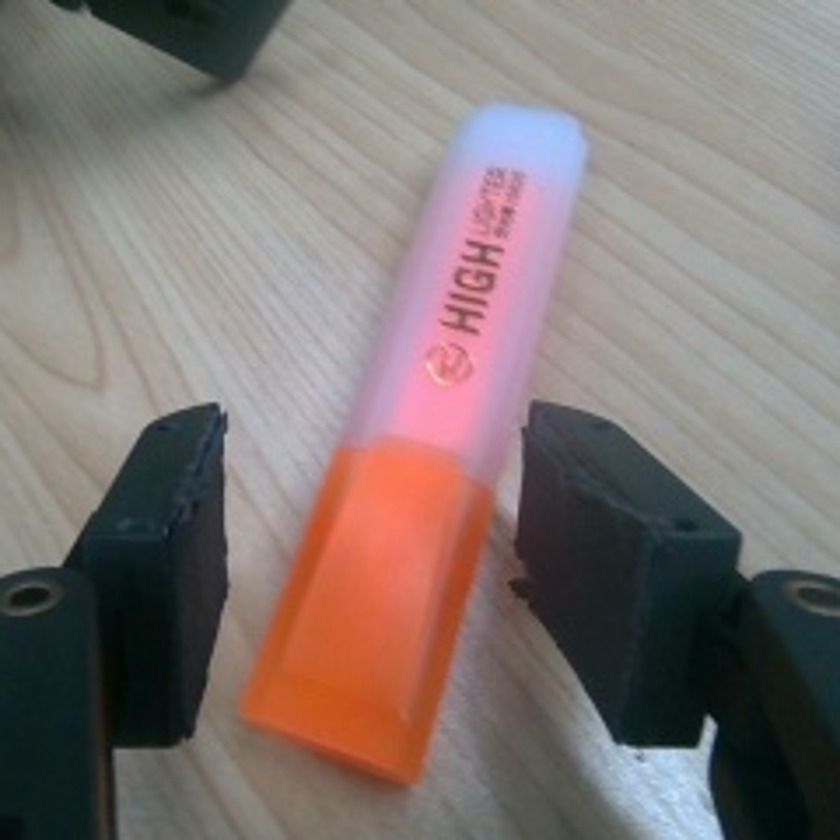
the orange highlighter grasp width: 2.3 centimeters
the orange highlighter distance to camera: 9.5 centimeters
